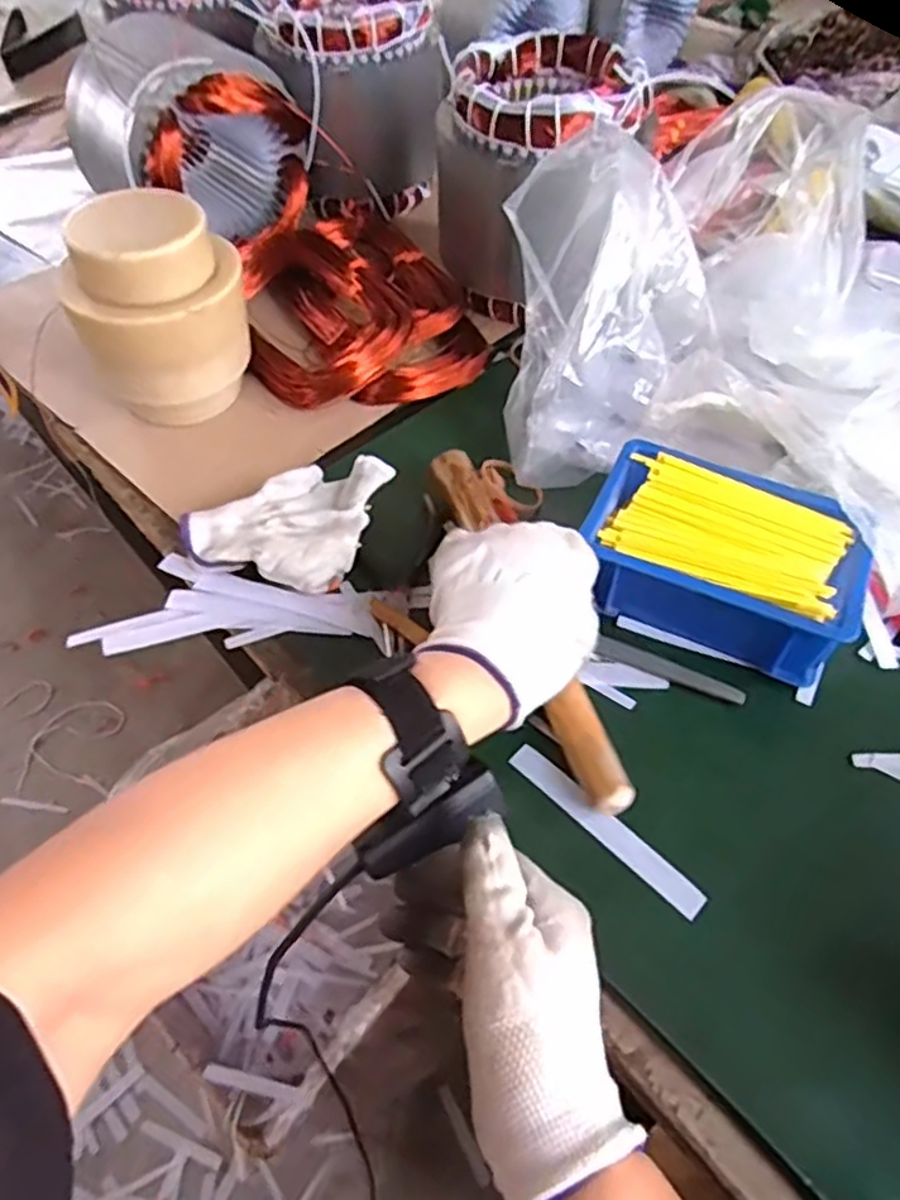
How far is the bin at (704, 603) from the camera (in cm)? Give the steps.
Endpoints: (583, 521), (861, 629)
Physical size ≈ 16.5 cm
Size in pixels = √((861 - 583)² + (629 - 521)²) = 298 px
Focal length ≈ 770 px
Depth = focal length · physical size / size in pixels = 770 · 16.5 / 298 = 42.6 cm
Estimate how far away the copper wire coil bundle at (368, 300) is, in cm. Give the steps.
Endpoints: (251, 341), (486, 341)
Physical size ≈ 18.6 cm
Size in pixels = 486 - 251 = 235 px
Depth = focal length · physical size / size in pixels = 770 · 18.6 / 235 = 60.9 cm
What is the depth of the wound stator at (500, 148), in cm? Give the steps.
Endpoints: (621, 49), (467, 296)
Physical size ≈ 22.0 cm
Size in pixels = √((621 - 467)² + (296 - 49)²) = 291 px
Depth = focal length · physical size / size in pixels = 770 · 22.0 / 291 = 58.2 cm
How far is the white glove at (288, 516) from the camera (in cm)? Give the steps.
Endpoints: (196, 559), (396, 471)
Physical size ≈ 13.3 cm
Size in pixels = √((396 - 196)² + (559 - 471)²) = 219 px
Depth = focal length · physical size / size in pixels = 770 · 13.3 / 219 = 46.8 cm
